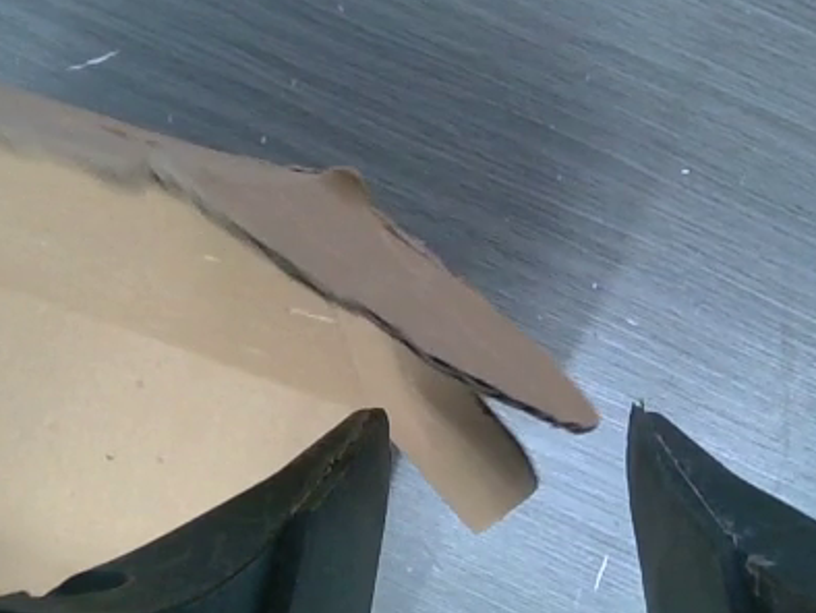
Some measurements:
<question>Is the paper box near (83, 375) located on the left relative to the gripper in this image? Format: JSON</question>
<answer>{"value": true}</answer>
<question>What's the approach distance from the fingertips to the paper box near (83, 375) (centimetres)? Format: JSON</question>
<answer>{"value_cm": 13.7}</answer>
